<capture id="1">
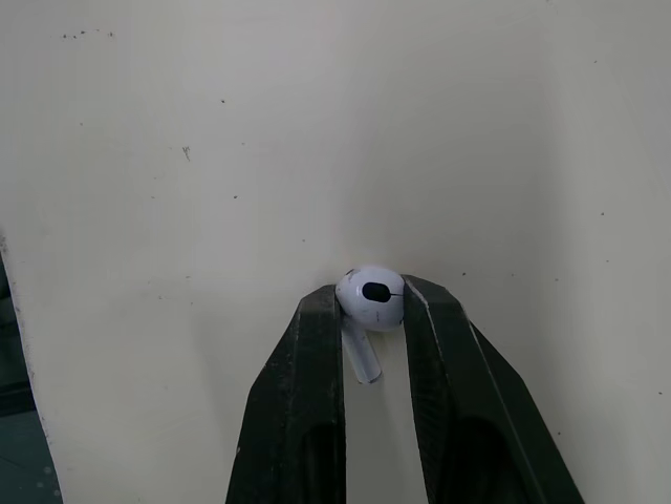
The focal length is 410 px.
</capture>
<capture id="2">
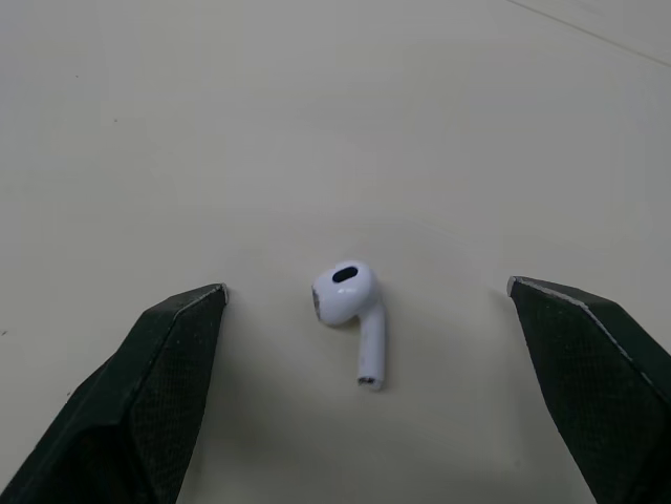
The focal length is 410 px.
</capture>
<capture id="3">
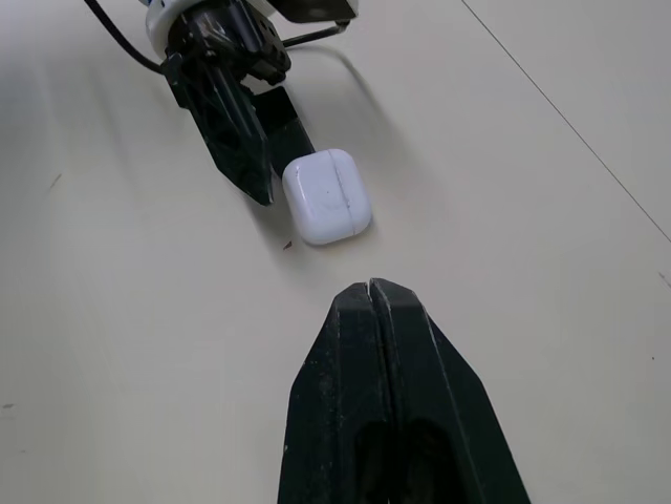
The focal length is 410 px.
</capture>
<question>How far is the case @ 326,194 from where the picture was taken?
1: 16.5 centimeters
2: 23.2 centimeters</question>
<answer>2</answer>
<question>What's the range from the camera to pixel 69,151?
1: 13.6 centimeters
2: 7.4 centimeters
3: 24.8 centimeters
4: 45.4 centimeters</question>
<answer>3</answer>
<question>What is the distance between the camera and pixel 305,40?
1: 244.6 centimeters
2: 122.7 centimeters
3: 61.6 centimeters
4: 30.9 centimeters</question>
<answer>4</answer>
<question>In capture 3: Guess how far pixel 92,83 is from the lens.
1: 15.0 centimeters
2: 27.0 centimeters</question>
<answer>2</answer>
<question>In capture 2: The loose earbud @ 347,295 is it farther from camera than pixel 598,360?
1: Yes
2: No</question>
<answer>1</answer>
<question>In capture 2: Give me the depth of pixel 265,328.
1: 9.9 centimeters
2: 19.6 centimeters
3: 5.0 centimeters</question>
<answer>1</answer>
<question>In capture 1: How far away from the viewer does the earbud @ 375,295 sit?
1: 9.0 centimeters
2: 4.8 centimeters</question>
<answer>1</answer>
